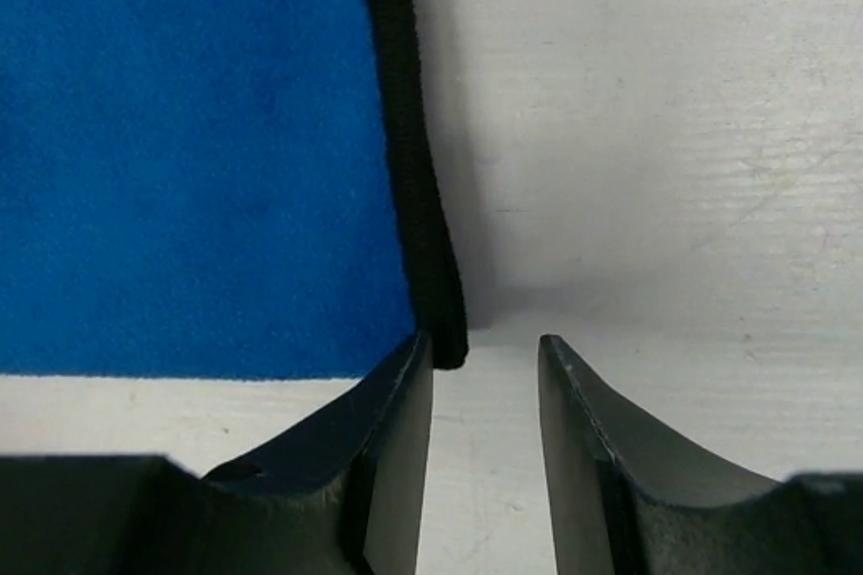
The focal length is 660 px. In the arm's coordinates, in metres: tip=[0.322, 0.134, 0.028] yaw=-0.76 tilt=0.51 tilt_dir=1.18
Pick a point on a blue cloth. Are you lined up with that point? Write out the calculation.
Blue cloth: pixel (167, 195)
Spot straight below the gripper: (500, 312)
Error right in the image ≈ -0.085 m
Error up in the image ≈ 0.028 m
Image right, in the arm's axes = (cos(yaw), sin(yaw)) = (cos(-0.76), sin(-0.76)) = (0.725, -0.689)
Image up, in the arm's axes = (-sin(yaw), cos(yaw)) = (0.689, 0.725)
Move = error right × image right + error up × image up = -0.085 × (0.725, -0.689) + 0.028 × (0.689, 0.725) = (-0.042, 0.079) m
Target = tip + move = (0.322, 0.134) + (-0.042, 0.079) = (0.280, 0.213) m
Length of the move = √((-0.042)² + 0.079²) = 0.089 m
Lined up (within 0.02 m)? 0.089 ≥ 0.02, so no
